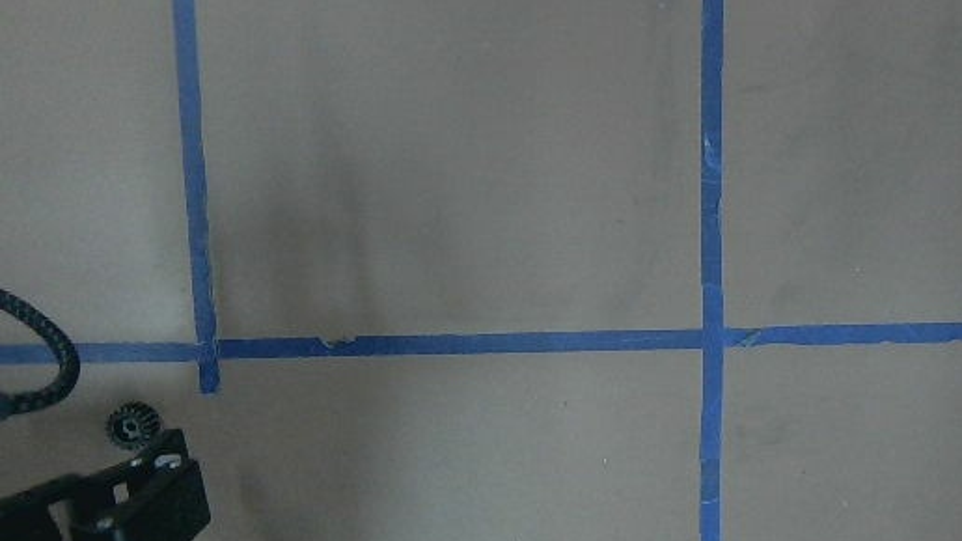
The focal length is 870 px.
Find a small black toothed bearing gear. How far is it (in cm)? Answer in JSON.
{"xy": [135, 424], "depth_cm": 42.2}
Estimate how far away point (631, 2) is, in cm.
40.2
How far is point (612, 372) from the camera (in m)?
0.43
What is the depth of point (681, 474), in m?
0.44
